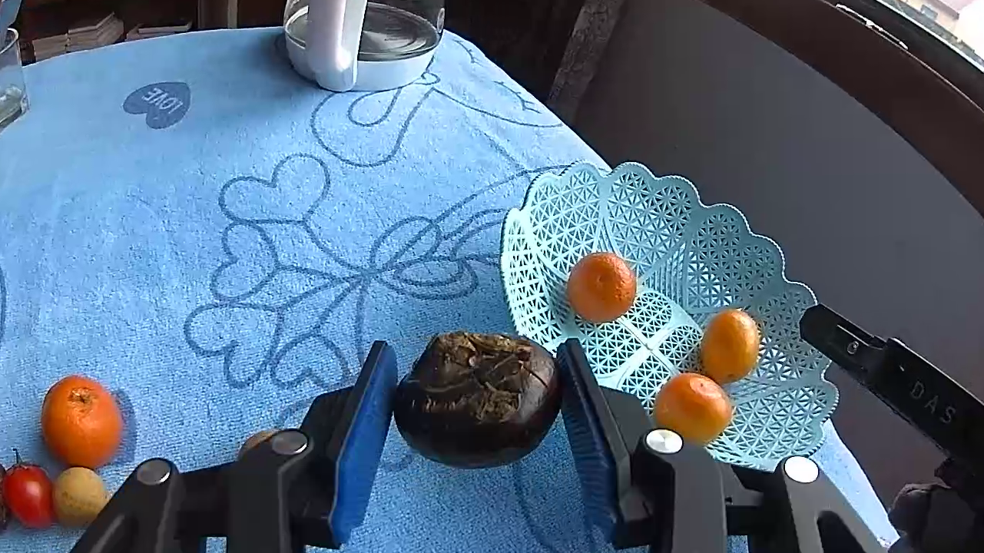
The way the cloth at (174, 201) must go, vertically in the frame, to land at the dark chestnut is down.
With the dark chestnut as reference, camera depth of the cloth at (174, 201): farther.
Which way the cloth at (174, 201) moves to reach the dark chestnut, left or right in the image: right.
